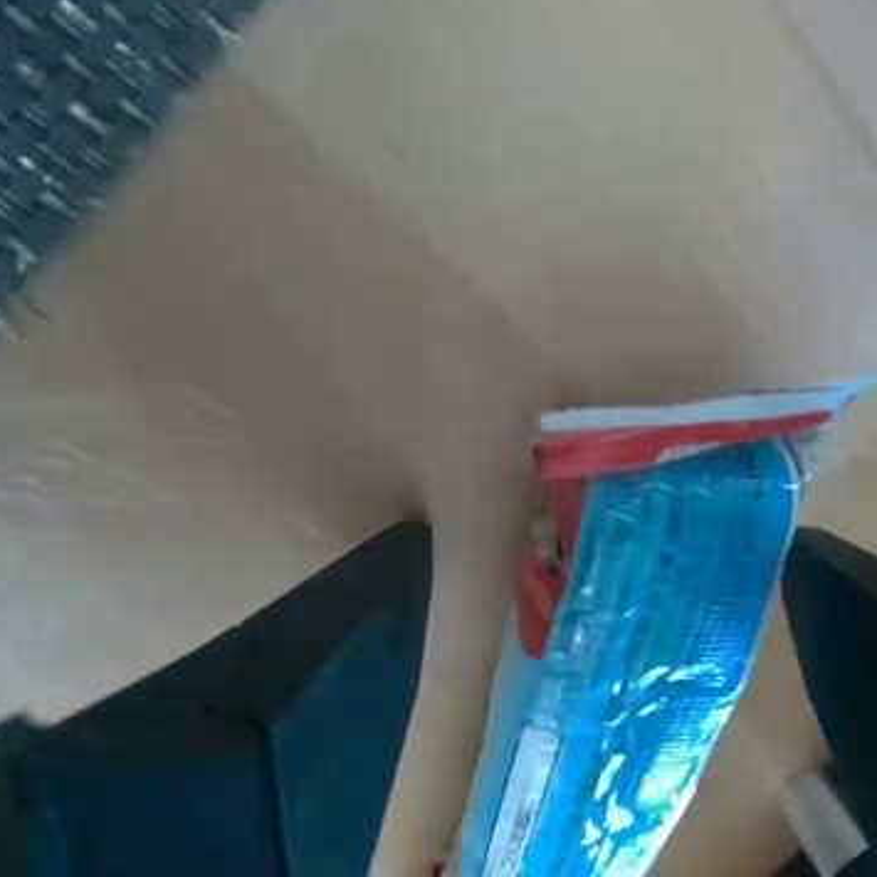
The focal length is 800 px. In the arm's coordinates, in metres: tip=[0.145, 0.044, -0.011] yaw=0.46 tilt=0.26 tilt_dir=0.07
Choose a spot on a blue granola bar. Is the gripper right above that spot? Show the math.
Blue granola bar: at (663, 636)
Going straight down, the gripper lands at: (618, 570)
Offset right in the picture ~ 0.003 m
Offset up in the picture ~ -0.004 m
Picture right, in the arm's axes = (cos(yaw), sin(yaw)) = (cos(0.46), sin(0.46)) = (0.896, 0.444)
Picture up, in the arm's axes = (-sin(yaw), cos(yaw)) = (-0.444, 0.896)
Move = offset right * picture right + offset up * picture up = 0.003 * (0.896, 0.444) + (-0.004) * (-0.444, 0.896) = (0.004, -0.002) m
Goal = tip + move = (0.145, 0.044) + (0.004, -0.002) = (0.149, 0.042) m
Length of the move = sqrt(0.004**2 + (-0.002)**2) = 0.004 m
Lined up (within 0.02 m)? 0.004 < 0.02, so yes
